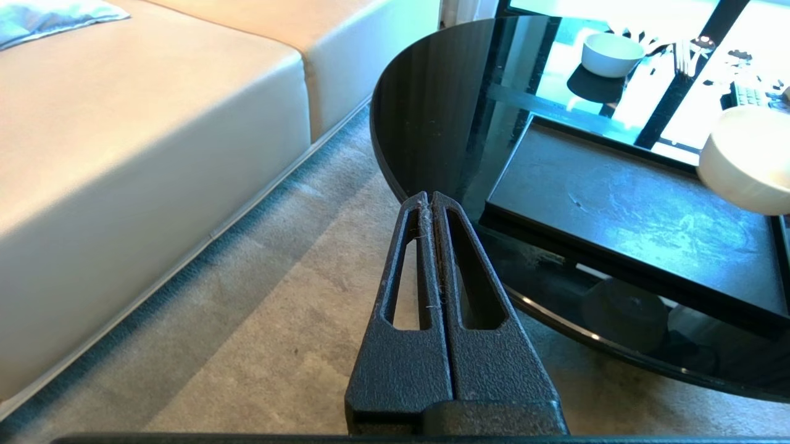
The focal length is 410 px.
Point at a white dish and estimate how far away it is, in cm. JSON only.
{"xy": [613, 53], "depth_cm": 82.8}
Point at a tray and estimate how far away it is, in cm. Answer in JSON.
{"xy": [605, 202], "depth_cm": 54.6}
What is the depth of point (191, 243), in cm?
81.9
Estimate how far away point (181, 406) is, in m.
0.759
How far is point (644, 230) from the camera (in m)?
0.513
